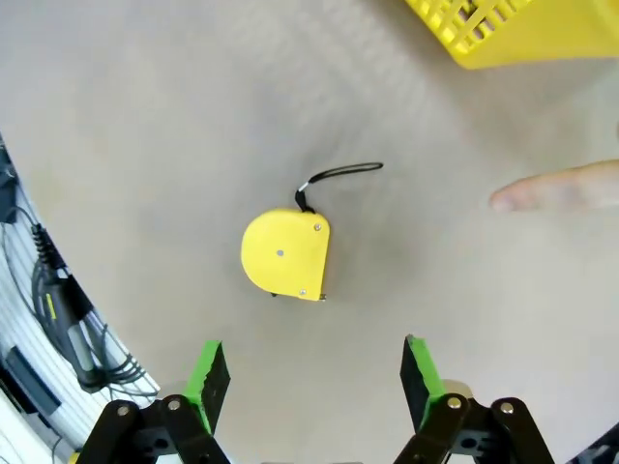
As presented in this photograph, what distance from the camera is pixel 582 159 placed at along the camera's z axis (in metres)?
0.217

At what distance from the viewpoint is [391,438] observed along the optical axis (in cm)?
28.6

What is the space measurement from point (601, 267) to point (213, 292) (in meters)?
0.335

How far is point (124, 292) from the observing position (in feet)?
0.893

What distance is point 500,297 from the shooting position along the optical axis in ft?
0.812

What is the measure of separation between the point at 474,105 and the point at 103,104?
287 mm

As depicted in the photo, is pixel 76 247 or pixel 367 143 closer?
pixel 367 143

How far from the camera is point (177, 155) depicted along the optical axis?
0.797ft

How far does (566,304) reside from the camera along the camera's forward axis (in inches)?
9.63

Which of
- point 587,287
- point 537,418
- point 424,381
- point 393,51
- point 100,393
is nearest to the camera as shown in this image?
point 424,381

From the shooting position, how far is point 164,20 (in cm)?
22.0

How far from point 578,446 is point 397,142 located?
424 mm

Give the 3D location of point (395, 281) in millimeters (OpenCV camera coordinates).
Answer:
(62, 31, 251)

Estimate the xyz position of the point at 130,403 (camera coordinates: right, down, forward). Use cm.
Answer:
(-5.5, 5.0, 8.9)

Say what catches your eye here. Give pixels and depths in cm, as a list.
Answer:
- small yellow tape measure (282,253): 22.9 cm

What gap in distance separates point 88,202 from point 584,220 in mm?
417

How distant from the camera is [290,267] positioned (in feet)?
0.758

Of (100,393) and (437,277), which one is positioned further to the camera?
(100,393)
